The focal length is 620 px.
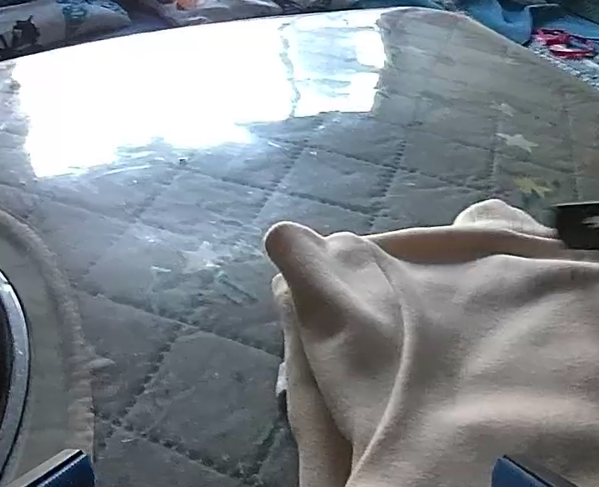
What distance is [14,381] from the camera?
216 millimetres

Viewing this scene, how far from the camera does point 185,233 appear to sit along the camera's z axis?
29.2 cm

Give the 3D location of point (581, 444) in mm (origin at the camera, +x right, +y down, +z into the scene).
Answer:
(91, 62, 176)

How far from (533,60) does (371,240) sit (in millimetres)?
392

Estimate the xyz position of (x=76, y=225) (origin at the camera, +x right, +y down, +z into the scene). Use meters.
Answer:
(-0.110, -0.010, 0.293)

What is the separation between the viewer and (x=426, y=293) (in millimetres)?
226

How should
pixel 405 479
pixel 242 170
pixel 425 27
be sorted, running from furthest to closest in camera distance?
pixel 425 27 > pixel 242 170 > pixel 405 479

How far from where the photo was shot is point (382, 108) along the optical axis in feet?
1.36

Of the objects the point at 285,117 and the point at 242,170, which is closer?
the point at 242,170

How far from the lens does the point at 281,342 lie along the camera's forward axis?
0.24 metres

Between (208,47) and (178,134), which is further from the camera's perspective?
(208,47)

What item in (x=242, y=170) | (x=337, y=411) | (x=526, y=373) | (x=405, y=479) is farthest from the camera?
(x=242, y=170)

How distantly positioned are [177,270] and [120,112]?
0.17 m

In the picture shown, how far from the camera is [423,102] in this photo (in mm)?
432

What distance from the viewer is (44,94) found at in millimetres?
418

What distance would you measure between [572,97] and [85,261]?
1.336ft

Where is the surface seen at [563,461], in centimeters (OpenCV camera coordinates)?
(8.3, 6.6, 17.2)

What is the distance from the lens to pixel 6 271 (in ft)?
0.87

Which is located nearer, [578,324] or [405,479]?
[405,479]

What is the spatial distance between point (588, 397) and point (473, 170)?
19.1 cm

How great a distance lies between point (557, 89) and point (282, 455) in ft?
1.38

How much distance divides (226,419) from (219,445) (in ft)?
0.04

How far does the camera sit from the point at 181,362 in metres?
0.23
